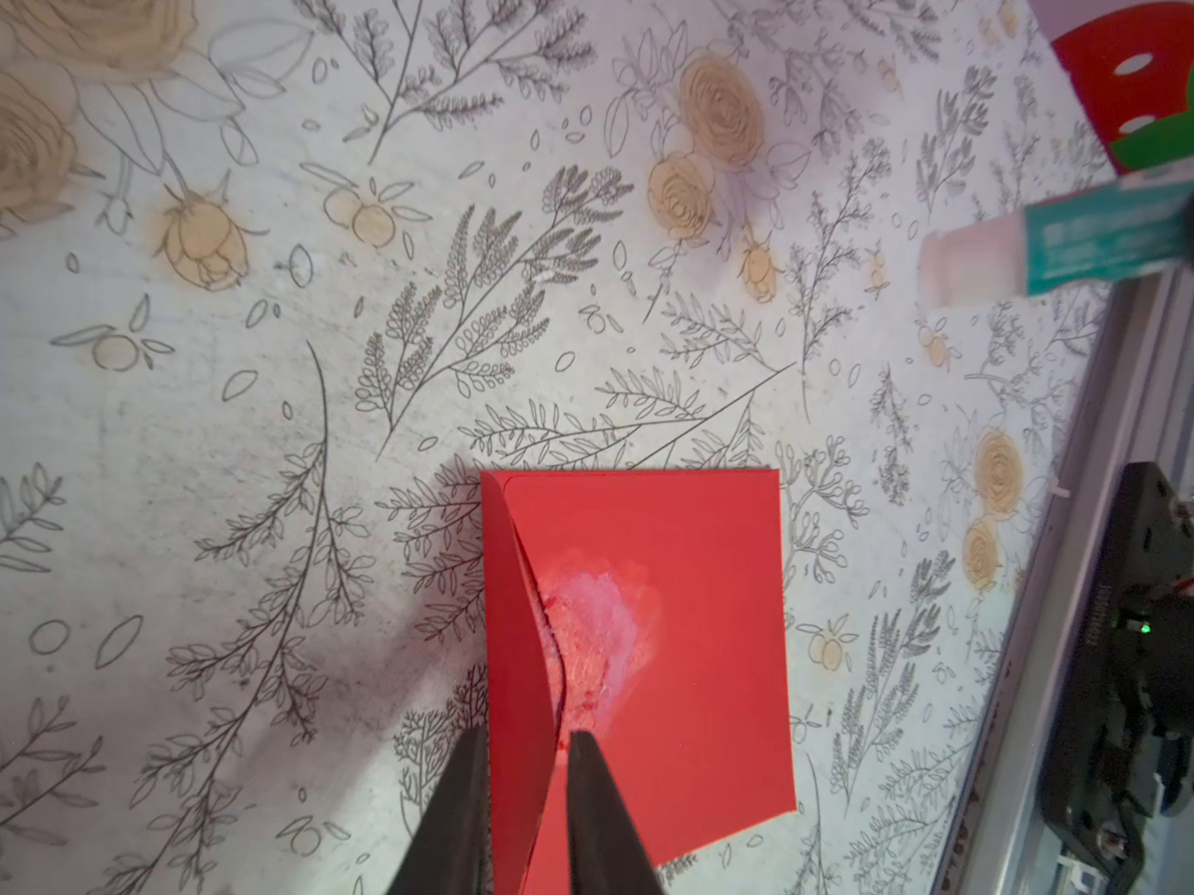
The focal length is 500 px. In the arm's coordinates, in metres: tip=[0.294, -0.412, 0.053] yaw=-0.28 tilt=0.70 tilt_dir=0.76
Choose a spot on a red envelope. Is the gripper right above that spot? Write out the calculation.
Red envelope: at (701, 740)
Going straight down, the gripper lands at: (495, 700)
Error right in the image ≈ 0.057 m
Error up in the image ≈ -0.015 m
Image right, in the arm's axes = (cos(yaw), sin(yaw)) = (cos(-0.28), sin(-0.28)) = (0.961, -0.276)
Image up, in the arm's axes = (-sin(yaw), cos(yaw)) = (0.276, 0.961)
Move = error right · image right + error up · image up = 0.057 · (0.961, -0.276) + (-0.015) · (0.276, 0.961) = (0.051, -0.030) m
New position = tip + move = (0.294, -0.412) + (0.051, -0.030) = (0.345, -0.442) m
Length of the move = √(0.051² + (-0.030)²) = 0.059 m
Lined up (within 0.02 m)? 0.059 ≥ 0.02, so no
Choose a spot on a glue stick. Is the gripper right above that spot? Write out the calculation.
Glue stick: at (1108, 231)
Going straight down, the gripper lands at: (495, 700)
Error right in the image ≈ 0.109 m
Error up in the image ≈ 0.096 m
Image right, in the arm's axes = (cos(yaw), sin(yaw)) = (cos(-0.28), sin(-0.28)) = (0.961, -0.276)
Image up, in the arm's axes = (-sin(yaw), cos(yaw)) = (0.276, 0.961)
Move = error right · image right + error up · image up = 0.109 · (0.961, -0.276) + 0.096 · (0.276, 0.961) = (0.131, 0.062) m
New position = tip + move = (0.294, -0.412) + (0.131, 0.062) = (0.425, -0.350) m
Length of the move = √(0.131² + 0.062²) = 0.145 m
Lined up (within 0.02 m)? 0.145 ≥ 0.02, so no
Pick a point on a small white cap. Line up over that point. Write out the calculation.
Small white cap: at (974, 259)
Going straight down, the gripper lands at: (495, 700)
Error right in the image ≈ 0.098 m
Error up in the image ≈ 0.097 m
Image right, in the arm's axes = (cos(yaw), sin(yaw)) = (cos(-0.28), sin(-0.28)) = (0.961, -0.276)
Image up, in the arm's axes = (-sin(yaw), cos(yaw)) = (0.276, 0.961)
Move = error right · image right + error up · image up = 0.098 · (0.961, -0.276) + 0.097 · (0.276, 0.961) = (0.121, 0.066) m
New position = tip + move = (0.294, -0.412) + (0.121, 0.066) = (0.415, -0.346) m
Length of the move = √(0.121² + 0.066²) = 0.138 m
Lined up before moving (within 0.02 m)? 0.138 ≥ 0.02, so no
